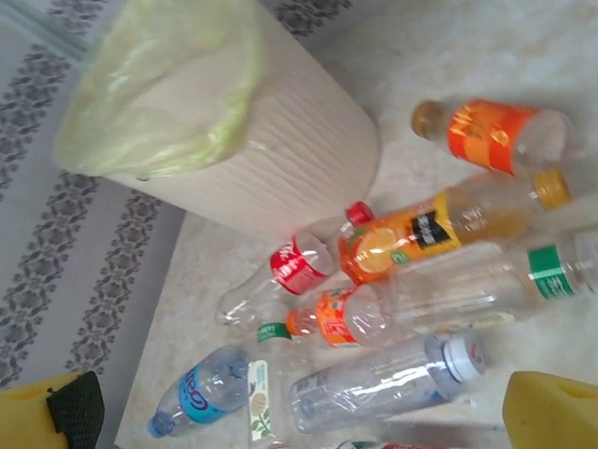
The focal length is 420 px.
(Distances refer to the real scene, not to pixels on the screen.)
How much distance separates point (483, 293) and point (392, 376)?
97 mm

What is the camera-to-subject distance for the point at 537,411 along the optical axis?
81 mm

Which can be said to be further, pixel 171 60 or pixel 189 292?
pixel 189 292

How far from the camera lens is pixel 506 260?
0.312 m

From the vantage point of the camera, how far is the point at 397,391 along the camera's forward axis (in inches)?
13.14

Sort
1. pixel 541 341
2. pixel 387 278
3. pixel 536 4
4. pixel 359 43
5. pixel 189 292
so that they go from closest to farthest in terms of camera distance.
pixel 541 341
pixel 387 278
pixel 536 4
pixel 359 43
pixel 189 292

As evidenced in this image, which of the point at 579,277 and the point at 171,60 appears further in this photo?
the point at 171,60

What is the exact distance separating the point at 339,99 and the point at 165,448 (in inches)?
21.22

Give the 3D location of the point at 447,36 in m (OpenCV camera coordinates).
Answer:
(0.185, -0.234, 0.526)

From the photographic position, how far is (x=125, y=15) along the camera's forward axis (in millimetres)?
525

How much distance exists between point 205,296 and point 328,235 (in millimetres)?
283

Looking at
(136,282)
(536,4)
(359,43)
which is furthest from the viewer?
(136,282)

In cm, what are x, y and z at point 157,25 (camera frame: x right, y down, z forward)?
(-10.6, -14.9, 31.9)

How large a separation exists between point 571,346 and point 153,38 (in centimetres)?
38.1

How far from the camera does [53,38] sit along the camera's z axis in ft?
2.665

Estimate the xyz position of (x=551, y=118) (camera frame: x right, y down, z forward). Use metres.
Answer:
(0.196, -0.082, 0.328)

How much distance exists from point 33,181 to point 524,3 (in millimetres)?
804

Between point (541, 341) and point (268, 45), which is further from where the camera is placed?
point (268, 45)

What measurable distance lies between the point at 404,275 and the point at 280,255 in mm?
169

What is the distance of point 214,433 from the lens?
0.539 metres

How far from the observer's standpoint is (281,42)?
422 mm

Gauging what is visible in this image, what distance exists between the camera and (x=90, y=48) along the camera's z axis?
2.761ft

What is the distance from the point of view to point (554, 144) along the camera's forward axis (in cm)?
34.3
